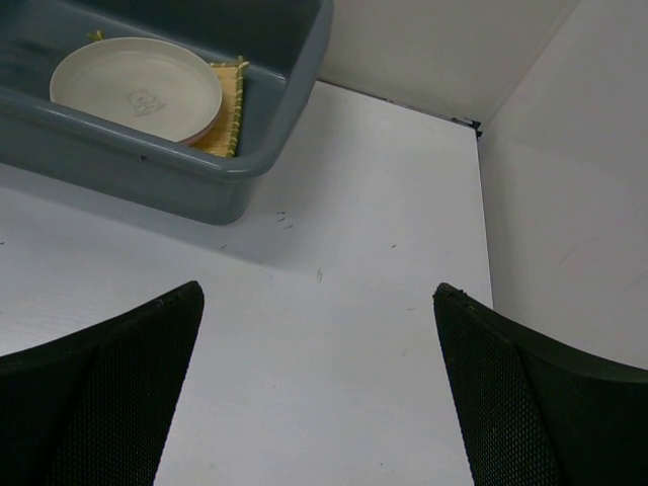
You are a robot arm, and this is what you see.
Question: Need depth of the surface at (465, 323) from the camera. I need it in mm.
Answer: 113 millimetres

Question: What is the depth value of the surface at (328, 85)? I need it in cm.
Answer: 66.1 centimetres

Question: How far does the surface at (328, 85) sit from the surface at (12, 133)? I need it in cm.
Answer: 44.0 centimetres

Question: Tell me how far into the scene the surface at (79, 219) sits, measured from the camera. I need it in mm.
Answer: 436 millimetres

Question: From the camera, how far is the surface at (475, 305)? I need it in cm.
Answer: 11.6 centimetres

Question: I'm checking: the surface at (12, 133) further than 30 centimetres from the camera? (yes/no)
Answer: yes

